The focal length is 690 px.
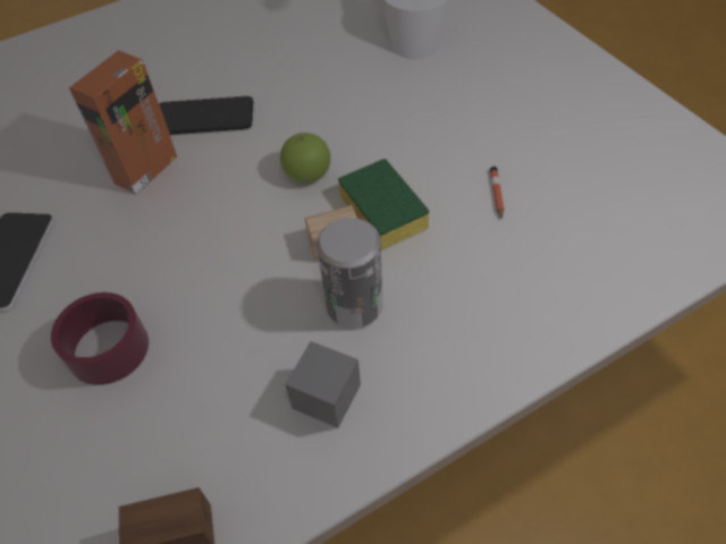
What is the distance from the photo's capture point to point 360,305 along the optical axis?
746mm

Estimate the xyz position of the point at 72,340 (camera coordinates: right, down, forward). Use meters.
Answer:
(-0.328, 0.077, 0.776)

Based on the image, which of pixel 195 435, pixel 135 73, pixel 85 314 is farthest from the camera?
pixel 135 73

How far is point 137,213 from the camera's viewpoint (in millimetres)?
908

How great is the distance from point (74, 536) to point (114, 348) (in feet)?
0.610

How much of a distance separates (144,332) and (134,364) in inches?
1.48

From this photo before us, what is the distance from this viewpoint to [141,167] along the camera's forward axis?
0.914 m

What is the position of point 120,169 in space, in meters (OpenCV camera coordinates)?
(-0.315, -0.134, 0.897)

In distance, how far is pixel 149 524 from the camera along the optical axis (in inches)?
24.16

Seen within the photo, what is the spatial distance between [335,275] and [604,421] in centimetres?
92.7

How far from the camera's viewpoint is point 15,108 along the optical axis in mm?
1052

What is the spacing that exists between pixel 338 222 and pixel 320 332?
0.138 metres

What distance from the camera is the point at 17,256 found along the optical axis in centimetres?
86.3

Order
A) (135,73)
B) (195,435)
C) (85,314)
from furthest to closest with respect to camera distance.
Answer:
(135,73) → (85,314) → (195,435)

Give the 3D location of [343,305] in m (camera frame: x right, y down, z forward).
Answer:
(-0.021, 0.036, 0.746)

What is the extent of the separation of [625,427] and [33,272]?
44.62 inches

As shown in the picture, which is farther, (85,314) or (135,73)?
(135,73)

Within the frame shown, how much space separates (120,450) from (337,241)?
0.310 metres

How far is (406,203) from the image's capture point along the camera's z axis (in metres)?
0.851

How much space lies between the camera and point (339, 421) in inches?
27.89

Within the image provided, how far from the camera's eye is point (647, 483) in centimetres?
133.1

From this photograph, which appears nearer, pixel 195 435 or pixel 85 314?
pixel 195 435

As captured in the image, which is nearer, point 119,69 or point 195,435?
point 195,435
